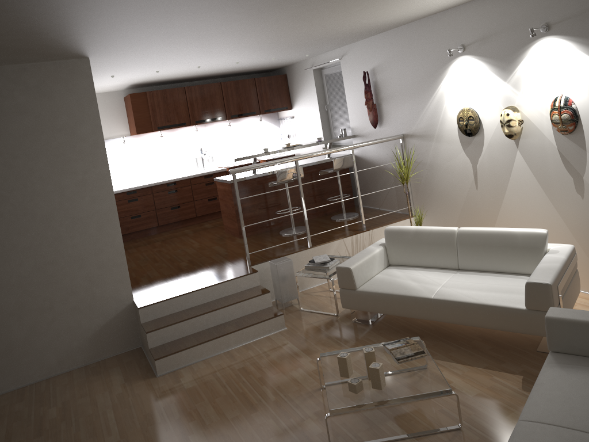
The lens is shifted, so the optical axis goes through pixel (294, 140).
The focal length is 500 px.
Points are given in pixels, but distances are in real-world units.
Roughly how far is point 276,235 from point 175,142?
3.02m

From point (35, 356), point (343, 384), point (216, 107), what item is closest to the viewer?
point (343, 384)

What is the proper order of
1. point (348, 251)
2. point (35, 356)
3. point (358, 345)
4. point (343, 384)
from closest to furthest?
point (343, 384) → point (358, 345) → point (35, 356) → point (348, 251)

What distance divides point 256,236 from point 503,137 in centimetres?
334

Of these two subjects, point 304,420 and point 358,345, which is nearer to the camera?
point 304,420

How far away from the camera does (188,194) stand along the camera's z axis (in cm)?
810

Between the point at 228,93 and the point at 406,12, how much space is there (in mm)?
4041

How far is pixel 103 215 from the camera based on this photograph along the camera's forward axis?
187 inches

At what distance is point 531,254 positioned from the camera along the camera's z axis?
4.05 m

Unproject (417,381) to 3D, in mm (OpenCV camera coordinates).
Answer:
(754, 1474, 3077)

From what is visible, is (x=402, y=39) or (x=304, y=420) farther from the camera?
(x=402, y=39)

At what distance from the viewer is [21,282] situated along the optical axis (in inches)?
174

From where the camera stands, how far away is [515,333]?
3.96m

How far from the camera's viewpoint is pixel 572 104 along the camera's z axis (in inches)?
167

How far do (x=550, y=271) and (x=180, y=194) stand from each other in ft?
18.9

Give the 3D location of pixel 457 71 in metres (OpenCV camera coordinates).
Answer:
(1.73, -0.74, 5.36)

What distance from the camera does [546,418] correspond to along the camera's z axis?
2.36 meters

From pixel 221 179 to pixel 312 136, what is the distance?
212 centimetres

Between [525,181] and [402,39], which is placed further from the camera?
[402,39]

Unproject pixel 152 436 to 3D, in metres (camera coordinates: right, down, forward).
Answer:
(-0.95, 1.99, 3.38)

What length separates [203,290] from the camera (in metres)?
4.90

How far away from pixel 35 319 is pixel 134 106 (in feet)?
12.9

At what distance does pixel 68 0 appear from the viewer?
2777mm
